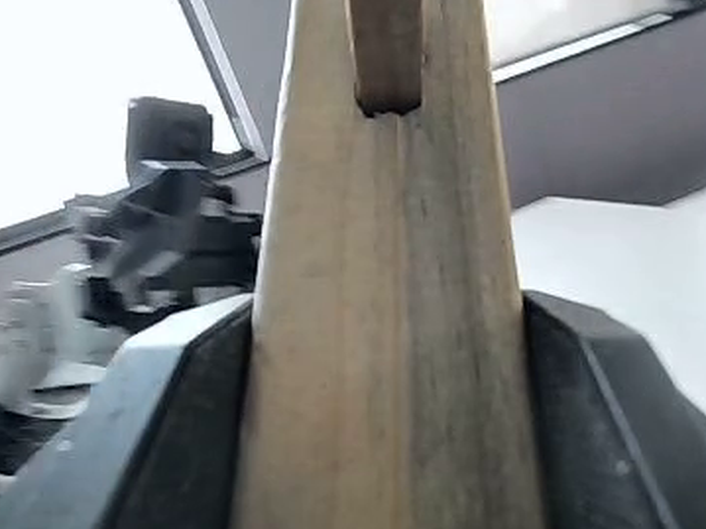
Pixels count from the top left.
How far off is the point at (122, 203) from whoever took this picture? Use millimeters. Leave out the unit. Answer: 269
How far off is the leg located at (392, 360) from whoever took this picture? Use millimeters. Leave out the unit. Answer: 83
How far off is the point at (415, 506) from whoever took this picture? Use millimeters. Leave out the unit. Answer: 75
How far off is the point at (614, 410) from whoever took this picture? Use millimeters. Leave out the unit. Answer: 61
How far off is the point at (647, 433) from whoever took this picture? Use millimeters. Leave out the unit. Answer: 57
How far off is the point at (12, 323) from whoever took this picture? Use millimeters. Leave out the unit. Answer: 367
